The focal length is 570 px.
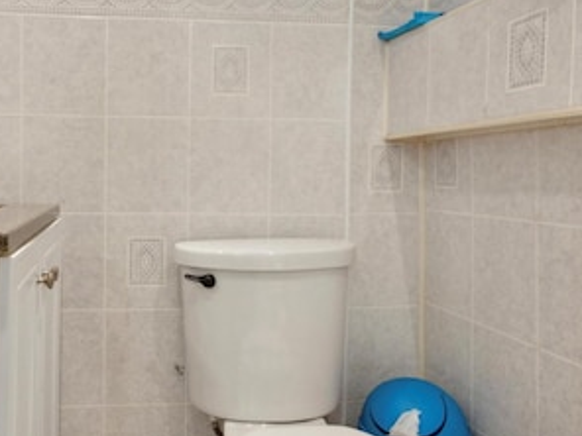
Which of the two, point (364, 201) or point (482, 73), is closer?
point (482, 73)

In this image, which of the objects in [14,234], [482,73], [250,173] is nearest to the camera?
[14,234]

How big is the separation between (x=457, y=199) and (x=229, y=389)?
722 millimetres

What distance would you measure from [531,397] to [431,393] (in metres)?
0.20

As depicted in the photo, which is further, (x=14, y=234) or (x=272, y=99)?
(x=272, y=99)

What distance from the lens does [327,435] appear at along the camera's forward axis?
1181 millimetres

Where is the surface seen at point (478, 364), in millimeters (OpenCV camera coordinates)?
(407, 331, 1448)

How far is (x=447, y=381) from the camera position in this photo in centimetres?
156

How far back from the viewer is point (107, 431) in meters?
1.42

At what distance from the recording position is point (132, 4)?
4.47 ft

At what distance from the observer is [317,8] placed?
59.9 inches

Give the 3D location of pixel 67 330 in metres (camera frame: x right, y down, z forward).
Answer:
(-0.57, 0.29, 1.37)

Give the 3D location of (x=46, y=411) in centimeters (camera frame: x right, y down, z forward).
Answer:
(-46, 37, 101)

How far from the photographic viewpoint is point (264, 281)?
1.29 m

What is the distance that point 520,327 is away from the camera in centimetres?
132

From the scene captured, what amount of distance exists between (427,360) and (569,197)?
63 centimetres

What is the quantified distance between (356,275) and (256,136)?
0.46 meters

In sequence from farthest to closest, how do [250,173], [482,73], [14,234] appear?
[250,173], [482,73], [14,234]

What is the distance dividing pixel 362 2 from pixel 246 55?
0.35 meters

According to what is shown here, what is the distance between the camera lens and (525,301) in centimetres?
131

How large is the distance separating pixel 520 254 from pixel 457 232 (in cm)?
21

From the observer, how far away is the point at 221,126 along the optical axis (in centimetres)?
146
